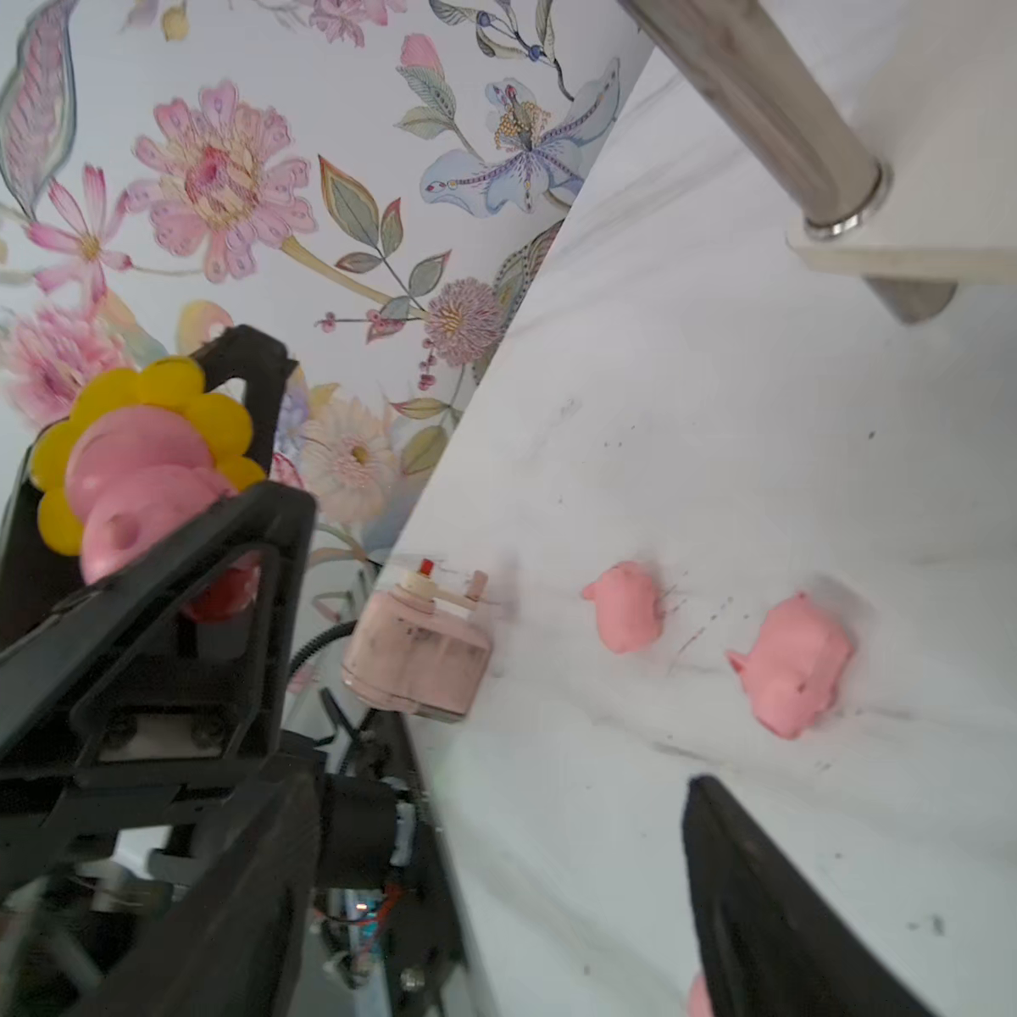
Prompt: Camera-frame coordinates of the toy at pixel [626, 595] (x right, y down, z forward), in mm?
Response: 65, 53, 282

